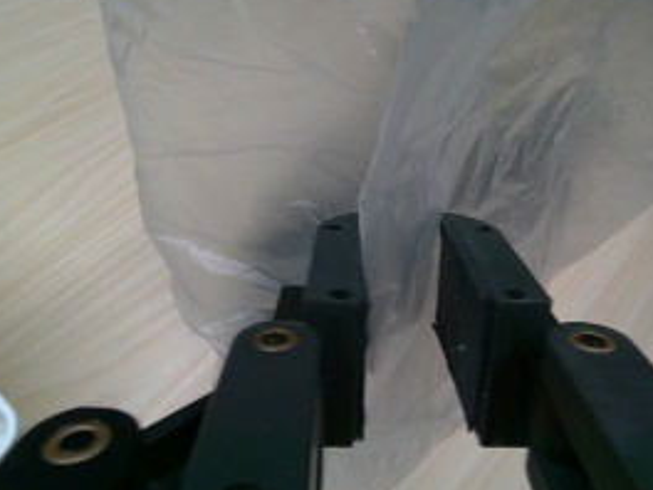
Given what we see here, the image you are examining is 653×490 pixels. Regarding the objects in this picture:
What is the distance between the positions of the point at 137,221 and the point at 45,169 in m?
0.069

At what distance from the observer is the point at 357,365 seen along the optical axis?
0.270ft

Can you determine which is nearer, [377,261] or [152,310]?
[377,261]

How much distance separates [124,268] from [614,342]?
246 millimetres

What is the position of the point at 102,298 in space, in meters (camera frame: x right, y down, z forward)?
(-0.106, 0.026, 0.264)

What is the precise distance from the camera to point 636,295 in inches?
10.40

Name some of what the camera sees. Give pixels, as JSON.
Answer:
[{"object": "bag", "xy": [248, 112]}]

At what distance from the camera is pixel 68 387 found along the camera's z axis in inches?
9.37

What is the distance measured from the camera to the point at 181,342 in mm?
250

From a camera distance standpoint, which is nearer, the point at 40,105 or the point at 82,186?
the point at 82,186

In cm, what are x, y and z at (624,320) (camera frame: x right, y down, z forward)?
(14.8, 3.7, 25.5)

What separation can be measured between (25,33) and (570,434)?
0.437 metres

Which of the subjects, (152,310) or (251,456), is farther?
(152,310)

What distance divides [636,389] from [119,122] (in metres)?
0.333

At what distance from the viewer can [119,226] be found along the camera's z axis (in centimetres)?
29.0

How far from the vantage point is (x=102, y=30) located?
392mm

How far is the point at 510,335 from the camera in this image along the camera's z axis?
0.256 ft

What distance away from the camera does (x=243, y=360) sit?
71 mm
